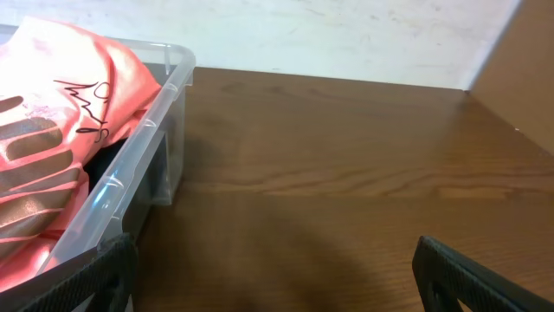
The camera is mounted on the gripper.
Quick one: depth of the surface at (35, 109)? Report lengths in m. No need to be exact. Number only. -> 0.14
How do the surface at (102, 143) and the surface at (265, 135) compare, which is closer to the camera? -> surface at (102, 143)
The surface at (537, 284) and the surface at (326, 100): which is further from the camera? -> surface at (326, 100)
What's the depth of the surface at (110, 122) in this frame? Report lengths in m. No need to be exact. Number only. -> 0.17
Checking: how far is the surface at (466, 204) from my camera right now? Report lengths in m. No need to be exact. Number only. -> 0.35
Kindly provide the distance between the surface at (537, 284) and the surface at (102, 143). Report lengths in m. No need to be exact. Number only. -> 0.40
